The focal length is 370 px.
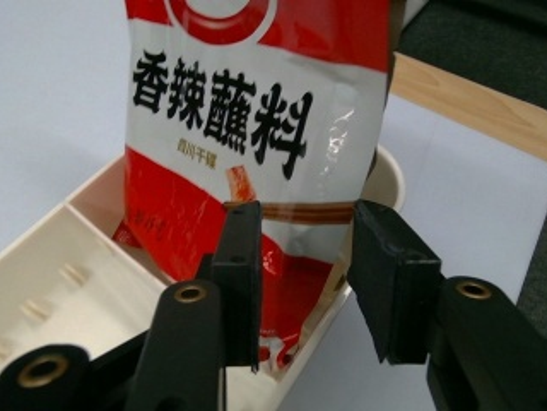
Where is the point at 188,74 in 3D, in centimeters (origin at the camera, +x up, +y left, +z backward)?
(5.2, 3.4, -14.9)

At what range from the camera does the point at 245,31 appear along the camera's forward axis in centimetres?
12.6

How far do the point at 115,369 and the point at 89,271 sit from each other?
0.175 meters

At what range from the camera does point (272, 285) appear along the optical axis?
131 mm

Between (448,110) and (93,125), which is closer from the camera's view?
(93,125)

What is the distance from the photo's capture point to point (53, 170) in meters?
0.267

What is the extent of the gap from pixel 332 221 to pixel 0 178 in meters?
0.264

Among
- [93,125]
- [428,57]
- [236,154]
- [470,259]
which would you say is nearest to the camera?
[236,154]

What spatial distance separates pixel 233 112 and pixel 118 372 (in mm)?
98

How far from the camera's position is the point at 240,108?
0.440 feet

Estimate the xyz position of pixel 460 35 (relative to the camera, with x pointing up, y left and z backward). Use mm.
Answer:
(648, -712, -1399)

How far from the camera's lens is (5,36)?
34.3 centimetres

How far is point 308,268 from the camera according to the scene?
120 millimetres

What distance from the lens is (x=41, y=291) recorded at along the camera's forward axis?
0.202 m

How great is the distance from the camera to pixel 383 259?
0.078 meters

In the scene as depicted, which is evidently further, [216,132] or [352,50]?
[216,132]

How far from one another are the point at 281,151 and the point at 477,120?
263 millimetres
